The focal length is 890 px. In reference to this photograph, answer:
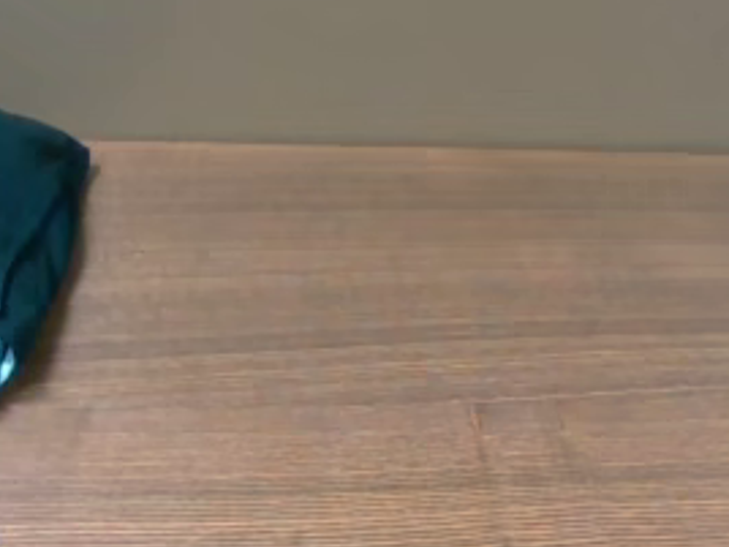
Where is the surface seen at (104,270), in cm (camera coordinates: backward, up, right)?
(-47.4, 0.2, -13.5)

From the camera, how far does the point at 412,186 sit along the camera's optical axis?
1.882 feet

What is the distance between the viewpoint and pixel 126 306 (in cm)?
44.8

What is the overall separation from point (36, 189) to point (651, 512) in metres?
0.34

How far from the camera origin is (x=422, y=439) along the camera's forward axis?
0.37m

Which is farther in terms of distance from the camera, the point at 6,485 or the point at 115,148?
the point at 115,148

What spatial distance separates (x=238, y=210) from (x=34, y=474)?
22.5cm

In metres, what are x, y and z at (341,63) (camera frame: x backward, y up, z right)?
(-0.598, 0.143, -0.015)

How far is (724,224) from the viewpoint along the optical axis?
0.55m

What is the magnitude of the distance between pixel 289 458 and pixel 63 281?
6.87 inches

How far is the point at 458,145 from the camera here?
2.083ft

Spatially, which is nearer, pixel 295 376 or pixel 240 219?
pixel 295 376

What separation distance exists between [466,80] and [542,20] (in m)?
0.07

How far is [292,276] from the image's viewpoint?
0.48m

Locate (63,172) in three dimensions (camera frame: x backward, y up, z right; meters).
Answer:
(-0.511, 0.058, -0.169)

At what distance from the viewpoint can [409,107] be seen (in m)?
0.62

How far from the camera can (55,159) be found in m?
0.51

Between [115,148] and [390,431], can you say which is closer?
[390,431]

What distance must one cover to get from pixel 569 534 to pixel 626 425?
7.3 cm

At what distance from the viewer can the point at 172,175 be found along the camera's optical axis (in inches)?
22.55

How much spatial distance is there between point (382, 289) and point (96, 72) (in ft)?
0.86

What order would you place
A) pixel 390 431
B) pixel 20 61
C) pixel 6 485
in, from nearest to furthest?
pixel 6 485
pixel 390 431
pixel 20 61

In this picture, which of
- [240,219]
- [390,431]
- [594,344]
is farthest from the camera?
[240,219]
